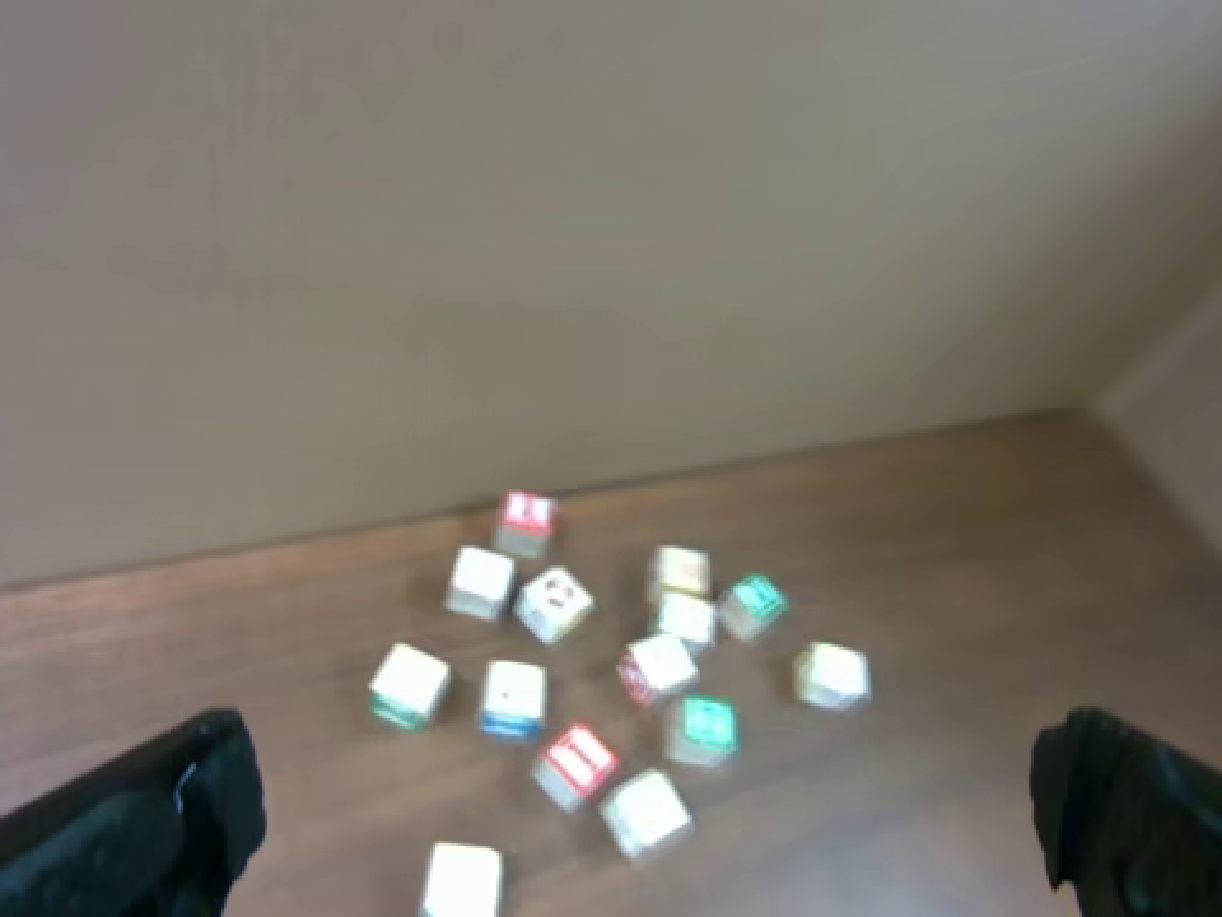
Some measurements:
Operator: Is the pale wooden cube @ column 482, row 576 narrow enough to fit between fingers that open to 0.071 meters? True or false?
Robot: true
Operator: Hey, how would you shift the pale wooden cube @ column 482, row 576 so it ends up where the red-edged block @ column 576, row 765 is? Use the camera's left/right, up/down and forward/back.
Robot: right by 0.063 meters, then down by 0.095 meters, then back by 0.056 meters
